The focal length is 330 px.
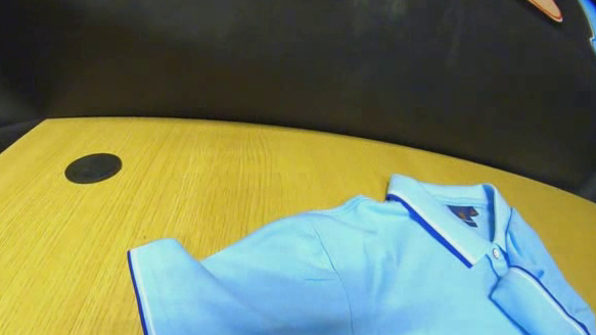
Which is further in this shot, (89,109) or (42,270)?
(89,109)

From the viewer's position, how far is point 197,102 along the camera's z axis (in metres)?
0.352

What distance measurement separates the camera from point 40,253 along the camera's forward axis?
0.148 metres

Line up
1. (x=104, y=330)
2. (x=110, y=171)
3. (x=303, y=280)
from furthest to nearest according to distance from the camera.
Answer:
(x=110, y=171) > (x=303, y=280) > (x=104, y=330)

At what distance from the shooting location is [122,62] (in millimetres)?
305

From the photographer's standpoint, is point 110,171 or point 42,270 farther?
point 110,171

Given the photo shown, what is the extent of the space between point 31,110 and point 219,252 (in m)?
0.335

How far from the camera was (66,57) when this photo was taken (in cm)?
28.4

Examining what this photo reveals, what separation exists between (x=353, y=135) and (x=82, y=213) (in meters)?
0.314

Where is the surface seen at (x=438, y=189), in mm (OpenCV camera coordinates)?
(151, 18, 328)

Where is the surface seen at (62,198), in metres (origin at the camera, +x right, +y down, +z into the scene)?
(-0.176, 0.019, 0.201)

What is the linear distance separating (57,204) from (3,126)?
232 millimetres

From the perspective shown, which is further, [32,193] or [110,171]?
[110,171]

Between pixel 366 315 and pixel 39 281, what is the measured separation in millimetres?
192

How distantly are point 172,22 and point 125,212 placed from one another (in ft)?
0.749

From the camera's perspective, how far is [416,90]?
0.372 metres

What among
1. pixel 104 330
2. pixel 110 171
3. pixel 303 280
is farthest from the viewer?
pixel 110 171

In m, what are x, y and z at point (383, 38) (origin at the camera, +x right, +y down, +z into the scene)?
(0.105, -0.165, 0.333)

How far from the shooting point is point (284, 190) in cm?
27.0

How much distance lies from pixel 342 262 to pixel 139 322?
0.131 meters

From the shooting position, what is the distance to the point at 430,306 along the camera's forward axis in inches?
7.20

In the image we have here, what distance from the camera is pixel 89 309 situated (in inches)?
4.91

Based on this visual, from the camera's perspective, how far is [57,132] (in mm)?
301
